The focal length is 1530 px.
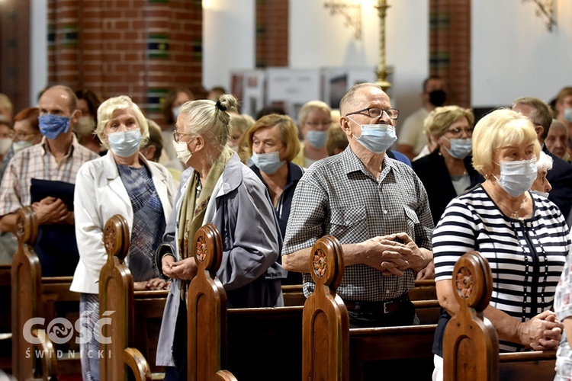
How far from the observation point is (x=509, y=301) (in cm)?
540

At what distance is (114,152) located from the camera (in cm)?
853

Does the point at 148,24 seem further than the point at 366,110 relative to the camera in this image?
Yes

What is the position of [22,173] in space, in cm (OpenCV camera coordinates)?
(-167, -11, 975)

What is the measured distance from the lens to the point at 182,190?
7.31 metres

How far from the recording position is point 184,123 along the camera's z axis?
23.4 feet

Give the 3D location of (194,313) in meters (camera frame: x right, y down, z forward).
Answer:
(-0.40, 0.54, 6.76)

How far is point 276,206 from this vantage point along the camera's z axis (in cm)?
884

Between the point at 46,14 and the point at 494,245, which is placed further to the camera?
the point at 46,14

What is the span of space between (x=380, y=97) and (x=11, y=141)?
6.37 metres

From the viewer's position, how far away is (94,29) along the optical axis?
1405cm

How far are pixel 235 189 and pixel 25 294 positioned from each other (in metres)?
2.34

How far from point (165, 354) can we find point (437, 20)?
45.8 feet

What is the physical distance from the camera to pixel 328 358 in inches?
229

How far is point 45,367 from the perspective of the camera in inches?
338

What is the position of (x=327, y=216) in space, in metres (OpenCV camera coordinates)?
(0.18, 0.11, 6.49)

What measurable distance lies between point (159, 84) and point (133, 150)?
17.4 ft

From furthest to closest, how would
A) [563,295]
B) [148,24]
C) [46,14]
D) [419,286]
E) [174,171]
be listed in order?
[46,14]
[148,24]
[174,171]
[419,286]
[563,295]

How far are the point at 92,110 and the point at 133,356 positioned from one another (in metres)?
4.87

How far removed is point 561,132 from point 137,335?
12.1 feet

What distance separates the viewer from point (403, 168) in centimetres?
684

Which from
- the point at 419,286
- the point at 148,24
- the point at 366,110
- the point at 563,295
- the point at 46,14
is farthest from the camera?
the point at 46,14

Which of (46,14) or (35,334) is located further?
(46,14)
